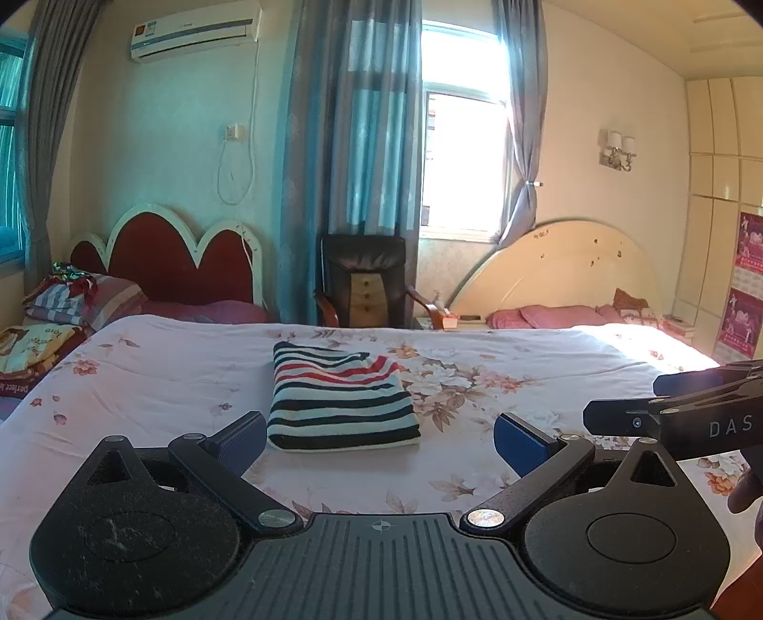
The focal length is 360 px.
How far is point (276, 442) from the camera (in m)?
0.48
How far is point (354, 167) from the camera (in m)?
1.76
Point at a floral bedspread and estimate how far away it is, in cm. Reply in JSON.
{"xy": [143, 382], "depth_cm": 61.9}
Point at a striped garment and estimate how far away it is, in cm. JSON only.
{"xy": [341, 398], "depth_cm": 54.9}
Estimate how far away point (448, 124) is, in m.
1.81
